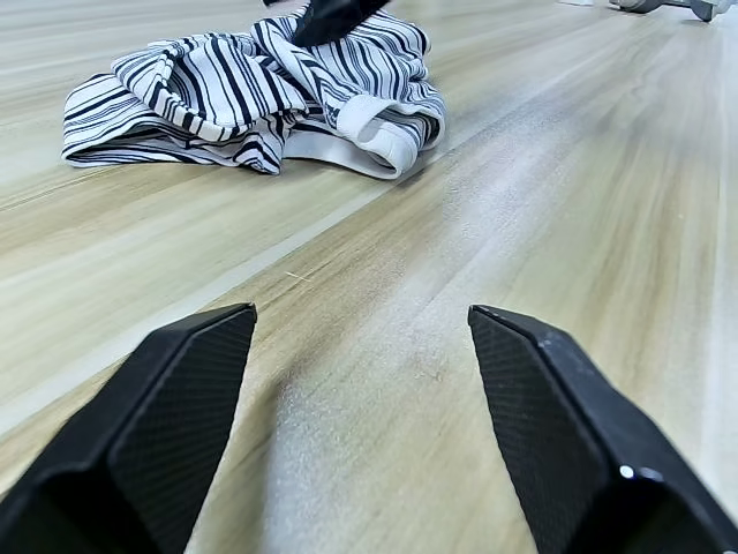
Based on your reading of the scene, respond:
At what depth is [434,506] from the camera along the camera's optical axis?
8.3cm

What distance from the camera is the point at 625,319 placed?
0.442ft

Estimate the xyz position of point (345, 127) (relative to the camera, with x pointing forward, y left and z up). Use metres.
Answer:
(0.182, 0.014, 0.088)

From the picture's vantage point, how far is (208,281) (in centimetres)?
13.2

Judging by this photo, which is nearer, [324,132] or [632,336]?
[632,336]

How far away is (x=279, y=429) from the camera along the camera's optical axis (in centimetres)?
9.5

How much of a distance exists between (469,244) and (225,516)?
0.444 feet

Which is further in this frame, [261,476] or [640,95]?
[640,95]

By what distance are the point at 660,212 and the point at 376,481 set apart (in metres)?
0.211

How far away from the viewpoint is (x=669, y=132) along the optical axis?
0.275m

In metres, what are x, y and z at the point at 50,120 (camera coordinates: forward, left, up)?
(0.219, 0.205, 0.112)

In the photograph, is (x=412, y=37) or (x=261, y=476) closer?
(x=261, y=476)

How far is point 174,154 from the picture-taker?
0.192 metres

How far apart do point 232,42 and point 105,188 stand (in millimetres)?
102

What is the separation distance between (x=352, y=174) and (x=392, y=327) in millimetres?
112

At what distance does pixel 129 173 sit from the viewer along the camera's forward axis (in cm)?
18.1

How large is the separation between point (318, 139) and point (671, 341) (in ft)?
0.631

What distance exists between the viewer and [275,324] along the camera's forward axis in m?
0.120

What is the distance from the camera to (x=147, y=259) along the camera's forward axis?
137 millimetres

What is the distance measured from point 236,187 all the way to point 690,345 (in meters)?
0.207

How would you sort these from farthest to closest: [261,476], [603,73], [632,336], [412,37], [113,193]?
[603,73] > [412,37] > [113,193] > [632,336] > [261,476]

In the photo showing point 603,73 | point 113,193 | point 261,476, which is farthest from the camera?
point 603,73

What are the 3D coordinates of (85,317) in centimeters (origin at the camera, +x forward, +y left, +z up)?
(11.4, 9.3, -0.7)
